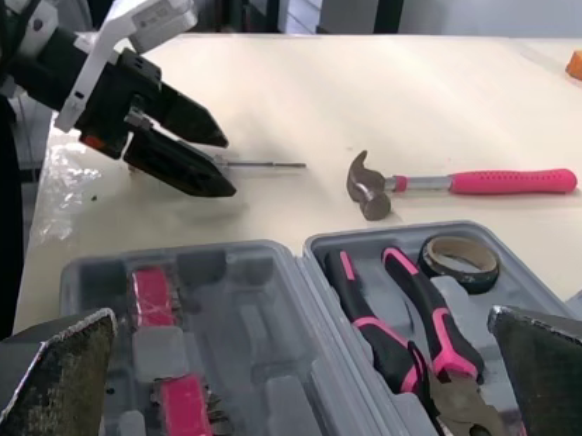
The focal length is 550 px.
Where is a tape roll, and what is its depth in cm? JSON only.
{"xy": [442, 256], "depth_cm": 30.2}
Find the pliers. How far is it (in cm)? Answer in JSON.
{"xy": [473, 432], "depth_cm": 21.7}
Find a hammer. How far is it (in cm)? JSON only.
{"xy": [367, 186], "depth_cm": 37.1}
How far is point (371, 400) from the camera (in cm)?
22.4
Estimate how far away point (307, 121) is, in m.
0.477
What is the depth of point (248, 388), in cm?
23.6
